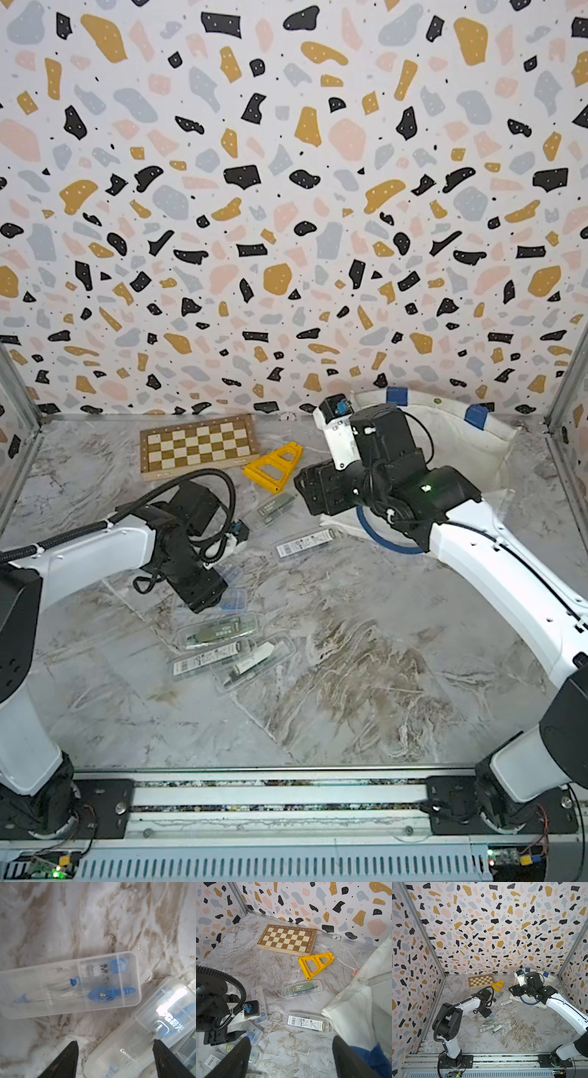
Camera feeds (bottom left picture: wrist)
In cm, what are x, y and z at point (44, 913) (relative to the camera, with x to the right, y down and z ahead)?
(-4.3, -5.1, 10.2)

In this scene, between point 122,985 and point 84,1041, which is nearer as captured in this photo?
point 122,985

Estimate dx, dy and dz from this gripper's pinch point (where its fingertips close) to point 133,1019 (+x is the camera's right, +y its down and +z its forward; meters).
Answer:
(0.019, -0.017, 0.010)

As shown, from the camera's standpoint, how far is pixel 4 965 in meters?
0.121

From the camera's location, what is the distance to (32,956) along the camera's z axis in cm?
11.2

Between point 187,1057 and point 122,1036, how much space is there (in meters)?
0.061

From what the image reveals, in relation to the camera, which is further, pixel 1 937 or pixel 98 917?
pixel 1 937

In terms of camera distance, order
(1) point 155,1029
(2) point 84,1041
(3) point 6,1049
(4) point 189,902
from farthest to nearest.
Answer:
(3) point 6,1049 → (2) point 84,1041 → (1) point 155,1029 → (4) point 189,902

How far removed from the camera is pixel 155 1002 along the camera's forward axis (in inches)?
3.69

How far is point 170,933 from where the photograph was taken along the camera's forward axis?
3.18 inches

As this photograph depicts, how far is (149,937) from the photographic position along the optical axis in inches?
3.36

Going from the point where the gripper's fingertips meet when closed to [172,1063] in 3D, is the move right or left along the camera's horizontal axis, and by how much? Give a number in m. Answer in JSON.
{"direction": "right", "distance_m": 0.028}

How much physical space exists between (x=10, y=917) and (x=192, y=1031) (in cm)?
18.7

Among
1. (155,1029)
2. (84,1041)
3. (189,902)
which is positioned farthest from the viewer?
(84,1041)

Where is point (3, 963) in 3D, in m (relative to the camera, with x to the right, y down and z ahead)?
(-0.087, -0.015, 0.121)

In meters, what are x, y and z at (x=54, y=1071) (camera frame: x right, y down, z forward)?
(-0.024, 0.049, 0.066)

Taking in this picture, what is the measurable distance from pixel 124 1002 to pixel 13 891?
0.126 meters

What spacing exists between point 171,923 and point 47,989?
0.398ft

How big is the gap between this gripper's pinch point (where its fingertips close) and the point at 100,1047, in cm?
3.3

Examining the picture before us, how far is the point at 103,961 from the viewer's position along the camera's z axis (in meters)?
0.098

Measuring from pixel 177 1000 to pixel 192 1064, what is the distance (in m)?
0.055

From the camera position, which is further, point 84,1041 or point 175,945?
point 84,1041

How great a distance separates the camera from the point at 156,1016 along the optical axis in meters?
0.096

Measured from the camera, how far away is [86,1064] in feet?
0.420

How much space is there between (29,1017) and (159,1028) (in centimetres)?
13.3

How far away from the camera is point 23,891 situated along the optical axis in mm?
102

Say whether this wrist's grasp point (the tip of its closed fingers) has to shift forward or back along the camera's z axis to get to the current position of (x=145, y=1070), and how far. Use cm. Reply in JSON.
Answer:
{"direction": "forward", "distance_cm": 2.1}
